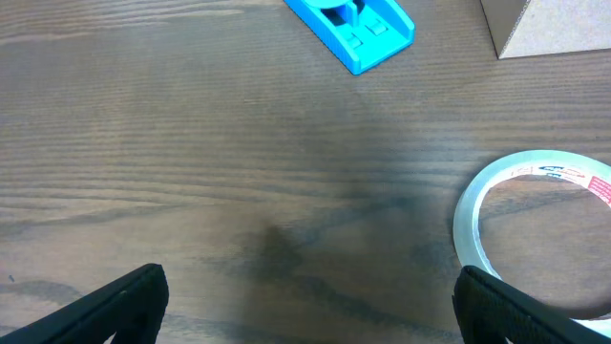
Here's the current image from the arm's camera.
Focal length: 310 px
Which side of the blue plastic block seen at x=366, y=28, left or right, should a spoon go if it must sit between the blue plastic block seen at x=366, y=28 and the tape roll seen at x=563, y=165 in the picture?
right

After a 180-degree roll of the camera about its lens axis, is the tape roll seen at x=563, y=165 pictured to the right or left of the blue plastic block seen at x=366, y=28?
left

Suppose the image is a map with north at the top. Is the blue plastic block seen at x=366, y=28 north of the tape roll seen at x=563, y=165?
yes

